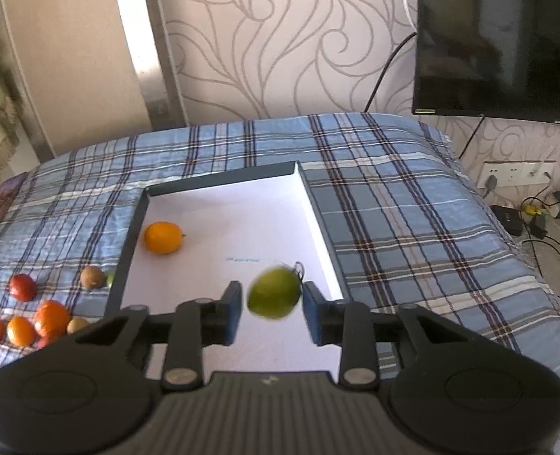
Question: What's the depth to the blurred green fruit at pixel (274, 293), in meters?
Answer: Approximately 0.134 meters

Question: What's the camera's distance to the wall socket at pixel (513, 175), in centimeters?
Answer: Approximately 70.3 centimeters

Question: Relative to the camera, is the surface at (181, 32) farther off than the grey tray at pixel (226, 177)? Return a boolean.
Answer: True

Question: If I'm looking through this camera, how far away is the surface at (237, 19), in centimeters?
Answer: Approximately 45.6 centimeters

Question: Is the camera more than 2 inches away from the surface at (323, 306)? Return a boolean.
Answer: True

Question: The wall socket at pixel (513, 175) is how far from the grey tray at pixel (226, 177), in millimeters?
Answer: Approximately 853 millimeters

